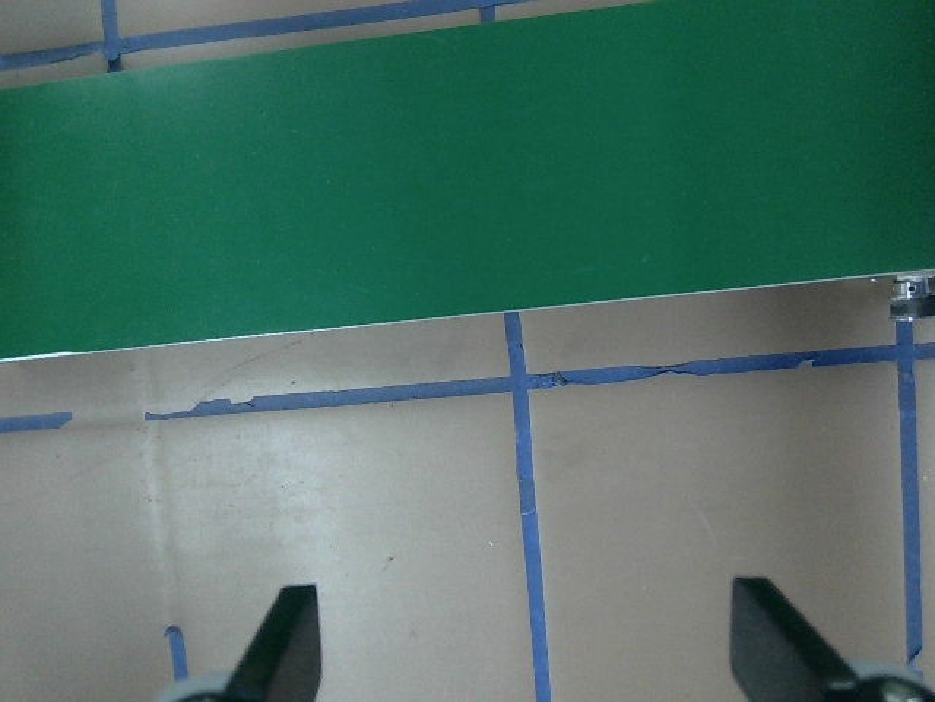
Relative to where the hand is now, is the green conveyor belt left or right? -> right
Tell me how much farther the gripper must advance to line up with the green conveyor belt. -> 0.208 metres
